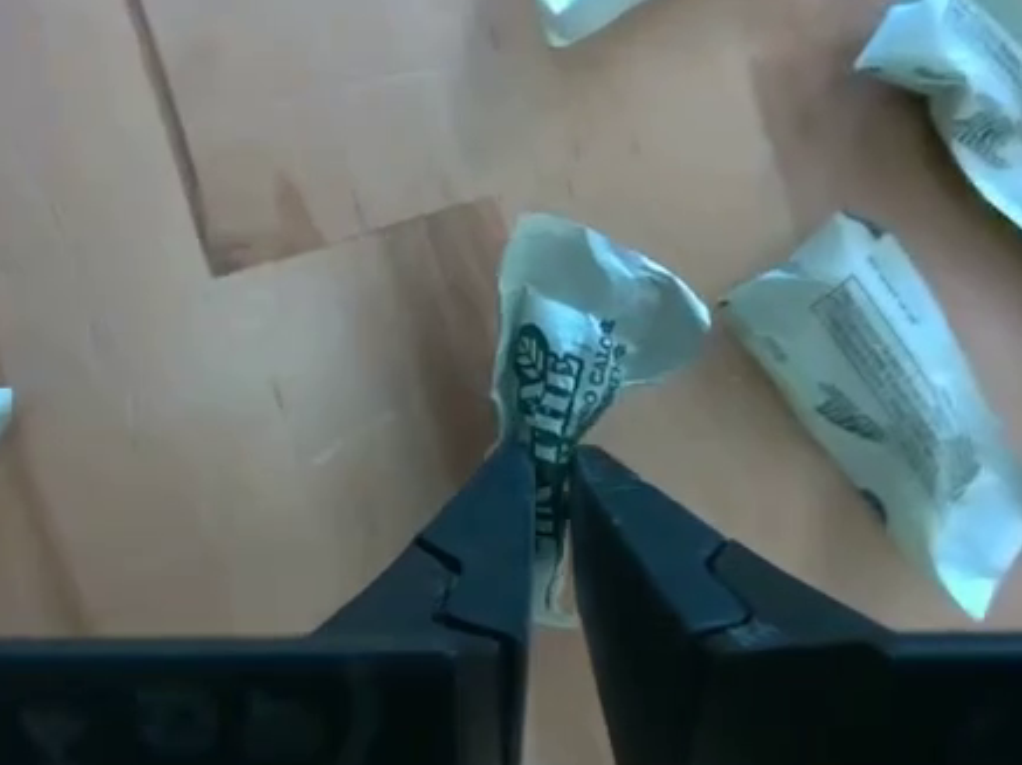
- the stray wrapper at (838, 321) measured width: 0.9 inches
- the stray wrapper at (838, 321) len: 2.3 inches
